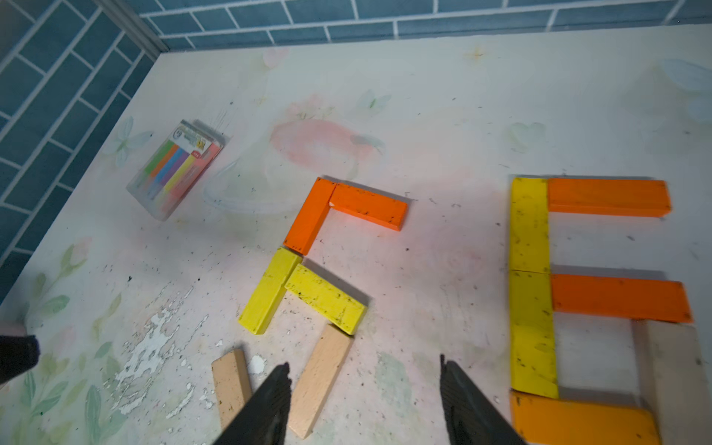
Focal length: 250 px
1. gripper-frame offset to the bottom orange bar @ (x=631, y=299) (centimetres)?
In gripper coordinates, the offset from the fingertips to the bottom orange bar @ (x=631, y=299) is 21.6 cm to the right, 4.6 cm down and 9.4 cm forward.
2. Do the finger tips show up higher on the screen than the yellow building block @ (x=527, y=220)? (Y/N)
N.
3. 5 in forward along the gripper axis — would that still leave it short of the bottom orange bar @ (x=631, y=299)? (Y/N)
N
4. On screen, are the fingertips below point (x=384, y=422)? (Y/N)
N.
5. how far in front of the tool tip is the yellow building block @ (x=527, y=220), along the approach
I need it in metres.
The yellow building block @ (x=527, y=220) is 0.155 m ahead.
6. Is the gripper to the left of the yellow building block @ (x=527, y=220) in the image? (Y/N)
Y
